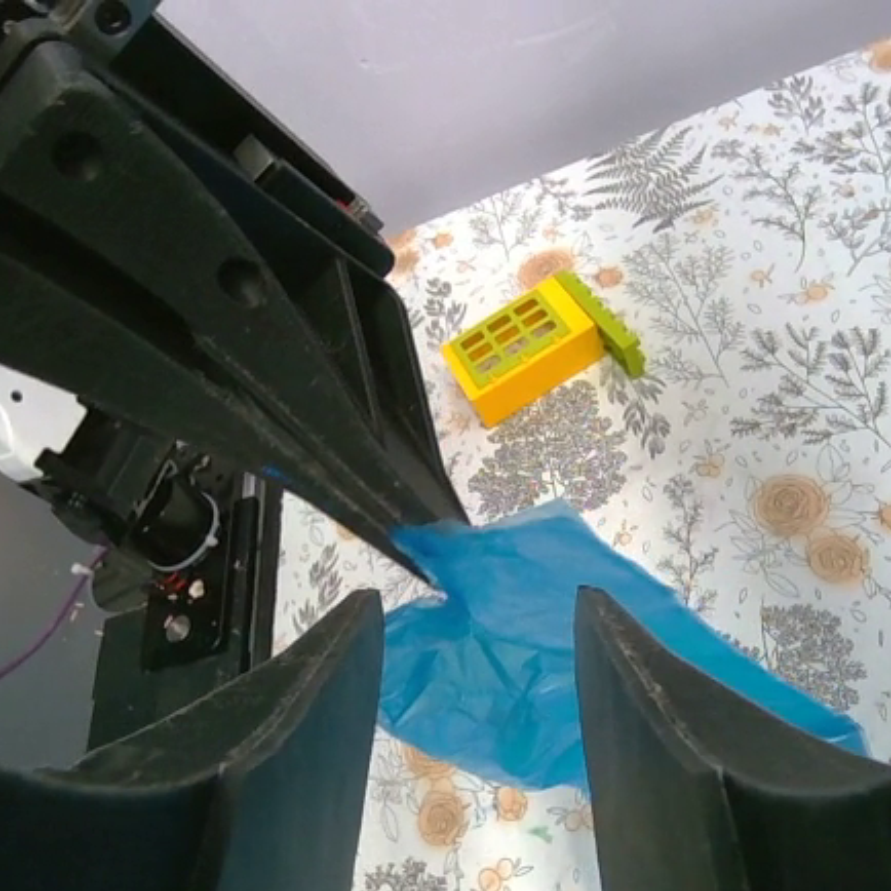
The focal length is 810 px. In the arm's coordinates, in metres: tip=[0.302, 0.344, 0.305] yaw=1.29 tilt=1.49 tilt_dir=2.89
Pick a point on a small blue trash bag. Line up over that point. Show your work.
Small blue trash bag: pixel (477, 692)
Where the gripper would land: (703, 881)
Offset right in the image ≈ -0.014 m
Offset up in the image ≈ -0.001 m
Image right, in the arm's axes = (cos(yaw), sin(yaw)) = (cos(1.29), sin(1.29)) = (0.277, 0.961)
Image up, in the arm's axes = (-sin(yaw), cos(yaw)) = (-0.961, 0.277)
Move = offset right · image right + offset up · image up = -0.014 · (0.277, 0.961) + (-0.001) · (-0.961, 0.277) = (-0.003, -0.014) m
Target = tip + move = (0.302, 0.344) + (-0.003, -0.014) = (0.299, 0.330) m
Distance to move = √((-0.003)² + (-0.014)²) = 0.014 m
Lined up before moving (within 0.02 m)? 0.014 < 0.02, so yes
